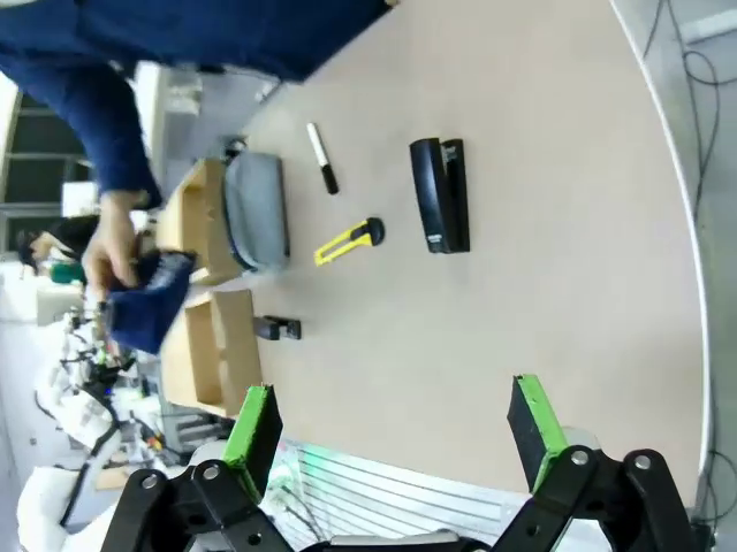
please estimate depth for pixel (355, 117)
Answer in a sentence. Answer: Its depth is about 55.1 centimetres.
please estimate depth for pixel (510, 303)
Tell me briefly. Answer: 38.7 centimetres from the camera.
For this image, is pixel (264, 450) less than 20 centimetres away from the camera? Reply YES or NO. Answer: YES.
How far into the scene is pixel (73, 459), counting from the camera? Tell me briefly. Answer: About 431.6 centimetres.
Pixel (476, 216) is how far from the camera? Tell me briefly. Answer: Somewhere near 41.3 centimetres.
